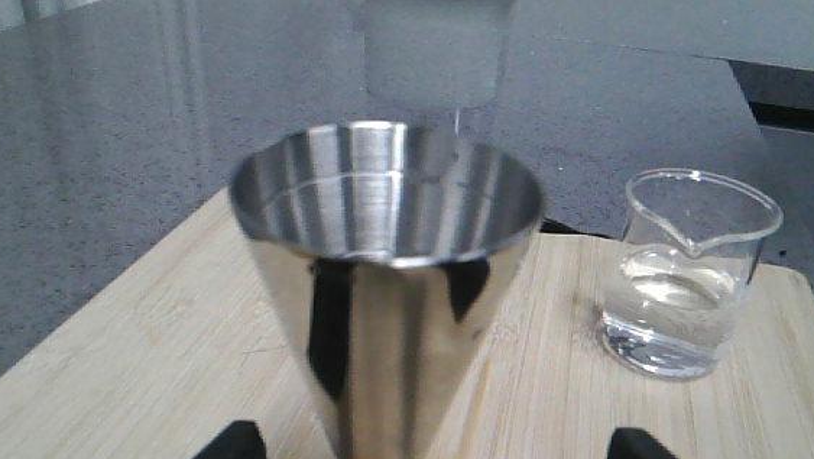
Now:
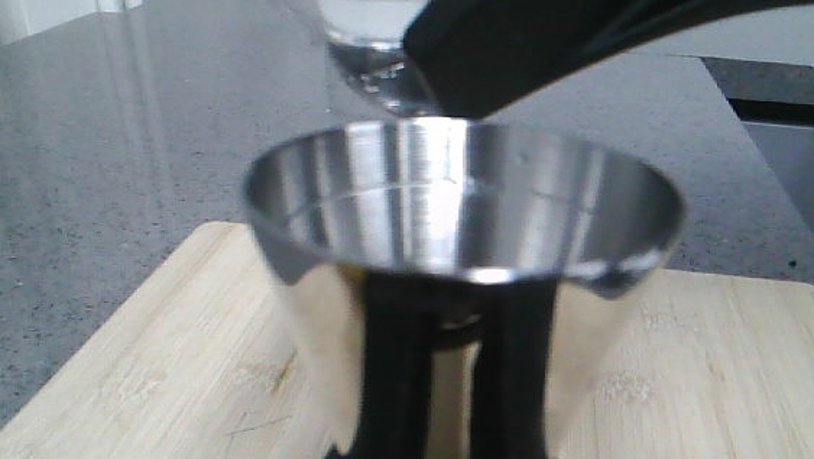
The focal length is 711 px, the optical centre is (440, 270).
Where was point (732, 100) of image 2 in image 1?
[754, 103]
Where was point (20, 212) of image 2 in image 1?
[73, 160]
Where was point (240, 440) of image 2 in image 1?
[253, 358]
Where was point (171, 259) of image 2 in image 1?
[205, 207]
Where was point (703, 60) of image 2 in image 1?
[730, 62]
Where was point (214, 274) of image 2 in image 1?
hidden
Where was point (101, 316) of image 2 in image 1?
[140, 253]
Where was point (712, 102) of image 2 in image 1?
[732, 103]
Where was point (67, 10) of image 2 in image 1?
out of view
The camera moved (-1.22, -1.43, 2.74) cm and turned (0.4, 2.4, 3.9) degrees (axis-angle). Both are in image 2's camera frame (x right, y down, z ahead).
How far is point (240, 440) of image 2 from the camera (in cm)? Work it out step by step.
In image 1: (253, 358)
Lens distortion: small
Without the rotation = (253, 358) rotated by (-0.4, -2.4, -3.9) degrees = (227, 378)
Disparity in y = 378 - 440 = -62 px
Pixels from centre = 378 - 270 = 108 px
Depth = (focal length * move down - pixels from centre * move ahead) / disparity = (711 * (-1.43) - 108 * 2.74) / (-62) = (-1016.73 - 295.92) / (-62) = -1312.65 / (-62) = 21.2 cm
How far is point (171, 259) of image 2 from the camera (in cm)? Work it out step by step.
In image 1: (205, 207)
Lens distortion: small
Without the rotation = (205, 207) rotated by (-0.4, -2.4, -3.9) degrees = (168, 228)
Disparity in y = 228 - 259 = -31 px
Pixels from centre = 228 - 270 = -42 px
Depth = (focal length * move down - pixels from centre * move ahead) / disparity = (711 * (-1.43) - (-42) * 2.74) / (-31) = (-1016.73 - (-115.08)) / (-31) = -901.65 / (-31) = 29.1 cm
